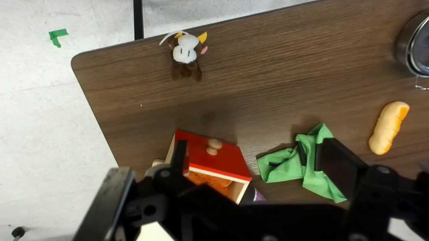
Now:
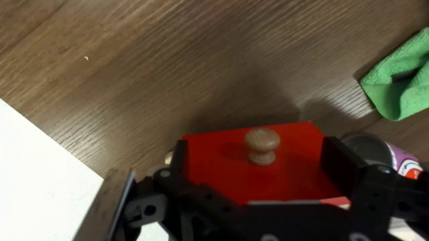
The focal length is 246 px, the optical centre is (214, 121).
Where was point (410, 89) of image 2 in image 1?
[273, 171]
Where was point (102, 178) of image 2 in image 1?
[114, 159]
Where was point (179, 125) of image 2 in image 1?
[168, 148]
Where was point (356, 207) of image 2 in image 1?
on the gripper
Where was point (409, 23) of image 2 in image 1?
[282, 143]
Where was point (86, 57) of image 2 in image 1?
[141, 105]
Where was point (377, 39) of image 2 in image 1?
[269, 145]
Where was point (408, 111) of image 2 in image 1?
[270, 180]
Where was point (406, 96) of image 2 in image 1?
[271, 173]
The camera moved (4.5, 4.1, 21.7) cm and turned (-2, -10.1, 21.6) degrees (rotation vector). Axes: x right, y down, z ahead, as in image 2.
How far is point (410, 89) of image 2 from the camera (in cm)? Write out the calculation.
Match in image 1: (273, 171)
Lens distortion: small
With the camera's turn undone = (273, 171) rotated by (2, 10.1, -21.6) degrees = (334, 130)
Shift in x = 334 - 410 = -76 px
Pixels from centre = 334 - 214 = 120 px
Depth = (focal length · move right - pixels from centre · move ahead) / shift = (246 · 4.5 - 120 · 21.7) / (-76) = (1107 - 2604) / (-76) = -1497 / (-76) = 19.7 cm
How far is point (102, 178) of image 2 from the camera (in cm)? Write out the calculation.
Match in image 1: (114, 159)
Lens distortion: small
With the camera's turn undone = (114, 159) rotated by (2, 10.1, -21.6) degrees = (179, 173)
Shift in x = 179 - 102 = 77 px
Pixels from centre = 179 - 214 = -35 px
Depth = (focal length · move right - pixels from centre · move ahead) / shift = (246 · 4.5 - (-35) · 21.7) / 77 = (1107 - (-759.5)) / 77 = 1866.5 / 77 = 24.2 cm
